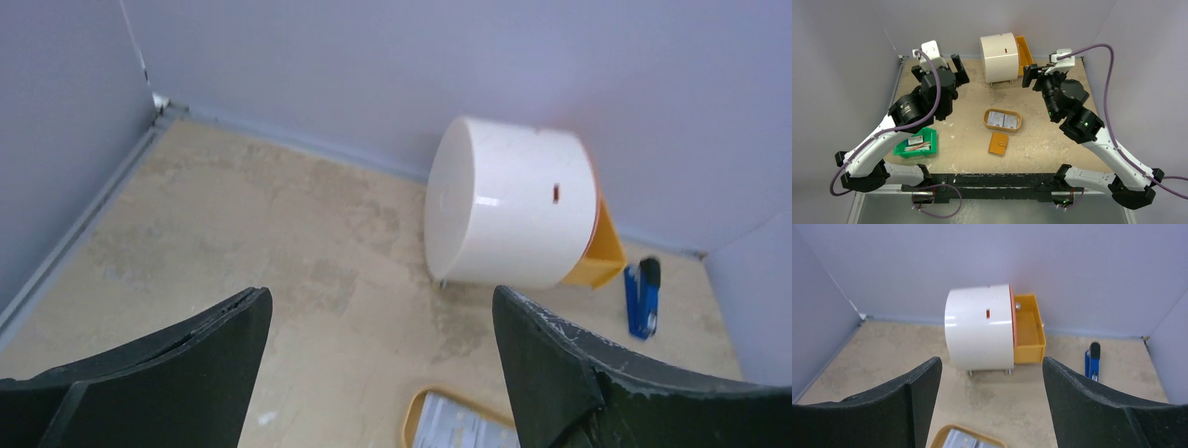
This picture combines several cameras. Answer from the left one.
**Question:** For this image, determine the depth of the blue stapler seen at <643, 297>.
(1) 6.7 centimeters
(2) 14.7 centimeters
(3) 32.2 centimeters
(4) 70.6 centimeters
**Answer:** 4

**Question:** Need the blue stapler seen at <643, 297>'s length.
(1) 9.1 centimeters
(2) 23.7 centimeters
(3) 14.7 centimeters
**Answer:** 3

